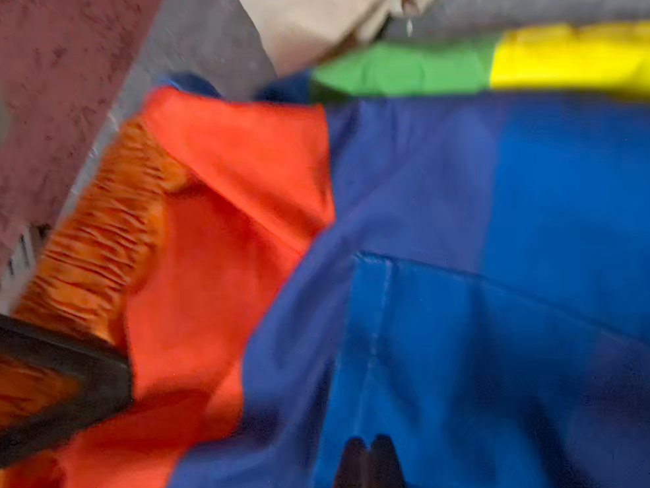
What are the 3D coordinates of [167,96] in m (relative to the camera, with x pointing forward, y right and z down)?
(0.157, -0.054, -0.048)

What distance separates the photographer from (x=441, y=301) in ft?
0.401

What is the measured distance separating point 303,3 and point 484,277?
0.157 metres

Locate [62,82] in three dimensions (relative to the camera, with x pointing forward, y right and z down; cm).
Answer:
(42.3, -24.1, -14.1)

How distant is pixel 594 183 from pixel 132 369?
15.1cm

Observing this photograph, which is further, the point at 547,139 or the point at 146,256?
the point at 146,256

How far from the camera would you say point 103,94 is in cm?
44.7

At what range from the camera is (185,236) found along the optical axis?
0.164m

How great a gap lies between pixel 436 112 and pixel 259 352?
9.0cm

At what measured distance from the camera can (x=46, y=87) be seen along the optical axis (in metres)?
0.418

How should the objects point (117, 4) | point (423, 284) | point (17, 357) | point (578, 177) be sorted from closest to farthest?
point (578, 177)
point (423, 284)
point (17, 357)
point (117, 4)

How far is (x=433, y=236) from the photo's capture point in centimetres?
12.5

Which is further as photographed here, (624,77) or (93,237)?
(93,237)

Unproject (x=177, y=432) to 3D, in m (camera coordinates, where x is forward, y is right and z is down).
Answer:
(0.154, -0.047, 0.057)

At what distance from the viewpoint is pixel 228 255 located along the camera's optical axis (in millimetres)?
165

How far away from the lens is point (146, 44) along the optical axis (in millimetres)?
371

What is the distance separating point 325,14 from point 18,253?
43.2cm

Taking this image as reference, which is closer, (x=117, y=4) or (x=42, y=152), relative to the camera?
(x=117, y=4)

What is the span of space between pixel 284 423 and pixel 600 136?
112 mm

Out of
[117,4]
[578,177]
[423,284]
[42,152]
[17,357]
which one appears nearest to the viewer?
[578,177]

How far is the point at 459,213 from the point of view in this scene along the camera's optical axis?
0.120m

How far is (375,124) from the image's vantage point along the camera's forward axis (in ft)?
0.451

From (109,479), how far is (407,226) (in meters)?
0.113
